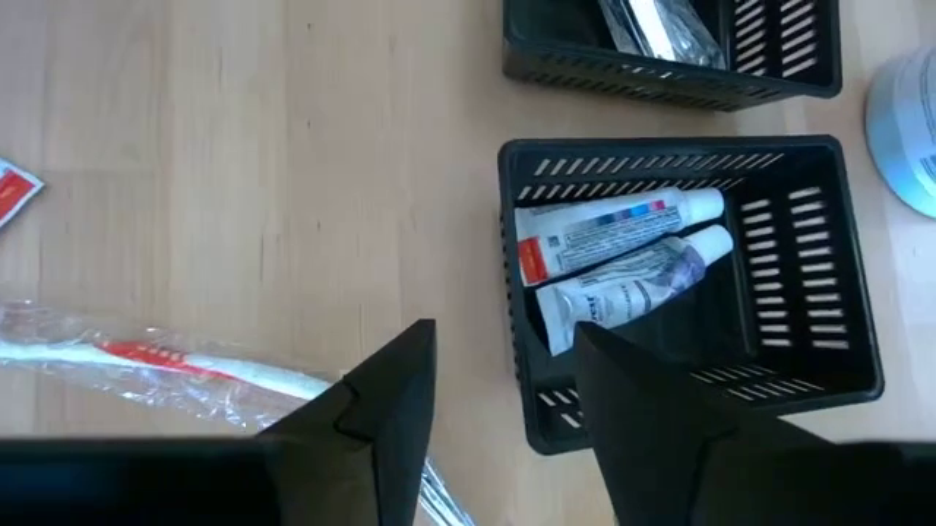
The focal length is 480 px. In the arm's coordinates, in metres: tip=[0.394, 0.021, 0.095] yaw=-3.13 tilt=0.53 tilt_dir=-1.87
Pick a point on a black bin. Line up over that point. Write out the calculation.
Black bin: at (819, 336)
Where the gripper would land: (447, 335)
Offset right in the image ≈ 0.165 m
Offset up in the image ≈ 0.000 m
Image right, in the arm's axes = (cos(yaw), sin(yaw)) = (cos(-3.13), sin(-3.13)) = (-1.000, -0.012)
Image up, in the arm's axes = (-sin(yaw), cos(yaw)) = (0.012, -1.000)
Move = offset right × image right + offset up × image up = 0.165 × (-1.000, -0.012) + 0.000 × (0.012, -1.000) = (-0.165, -0.002) m
New position = tip + move = (0.394, 0.021) + (-0.165, -0.002) = (0.229, 0.019) m
Distance to move = √((-0.165)² + (-0.002)²) = 0.165 m
Lined up to begin with (within 0.02 m)? 0.165 ≥ 0.02, so no
